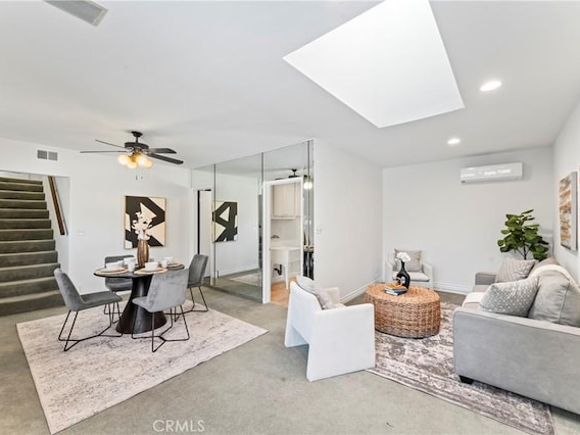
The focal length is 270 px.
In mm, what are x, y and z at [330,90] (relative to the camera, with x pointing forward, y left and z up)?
(2544, -380, 1196)

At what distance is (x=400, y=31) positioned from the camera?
248 cm

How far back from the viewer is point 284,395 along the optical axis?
2.15 metres

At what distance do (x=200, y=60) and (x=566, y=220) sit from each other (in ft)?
13.4

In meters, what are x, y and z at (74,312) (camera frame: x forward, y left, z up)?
(4.03, 3.24, -1.43)

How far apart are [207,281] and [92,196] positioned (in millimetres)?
2710

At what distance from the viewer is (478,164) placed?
16.4ft

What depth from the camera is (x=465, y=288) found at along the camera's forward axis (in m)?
5.15

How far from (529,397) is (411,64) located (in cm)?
311

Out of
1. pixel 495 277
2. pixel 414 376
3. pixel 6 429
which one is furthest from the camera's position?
pixel 495 277

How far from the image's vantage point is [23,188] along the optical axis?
5.89 meters

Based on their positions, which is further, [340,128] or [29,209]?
[29,209]

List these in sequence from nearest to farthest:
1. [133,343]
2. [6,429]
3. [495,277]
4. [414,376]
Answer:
1. [6,429]
2. [414,376]
3. [133,343]
4. [495,277]

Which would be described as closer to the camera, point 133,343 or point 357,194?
point 133,343

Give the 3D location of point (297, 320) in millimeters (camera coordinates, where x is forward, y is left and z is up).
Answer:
(2776, -79, -1055)

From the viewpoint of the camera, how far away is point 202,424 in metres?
1.85

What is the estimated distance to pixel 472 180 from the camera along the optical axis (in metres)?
4.90

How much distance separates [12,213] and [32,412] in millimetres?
5039

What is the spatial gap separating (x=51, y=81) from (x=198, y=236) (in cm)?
437

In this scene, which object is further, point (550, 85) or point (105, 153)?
point (105, 153)

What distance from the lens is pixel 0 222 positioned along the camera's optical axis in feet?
16.3

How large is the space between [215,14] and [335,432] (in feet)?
8.87

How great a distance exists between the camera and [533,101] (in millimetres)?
2768
